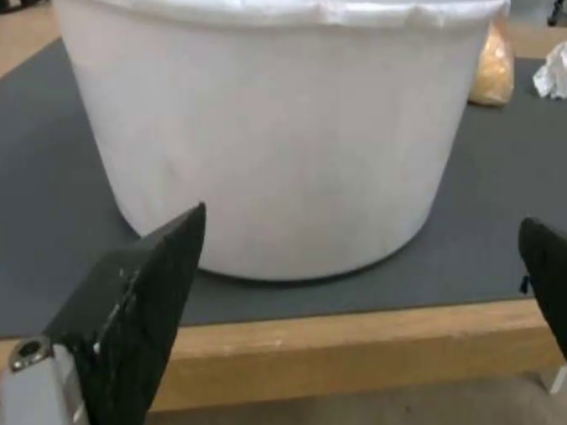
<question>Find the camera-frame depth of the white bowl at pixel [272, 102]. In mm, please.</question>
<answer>It's about 153 mm away.</answer>
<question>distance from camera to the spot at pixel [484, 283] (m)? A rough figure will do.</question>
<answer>Maybe 0.20 m.</answer>
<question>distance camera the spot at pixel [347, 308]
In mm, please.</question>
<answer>185 mm from the camera.</answer>
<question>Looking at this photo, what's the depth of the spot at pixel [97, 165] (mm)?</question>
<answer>Around 274 mm.</answer>
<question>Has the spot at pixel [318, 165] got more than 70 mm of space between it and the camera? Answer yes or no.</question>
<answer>yes</answer>
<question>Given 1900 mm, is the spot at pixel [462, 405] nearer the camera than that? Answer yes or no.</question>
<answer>yes</answer>
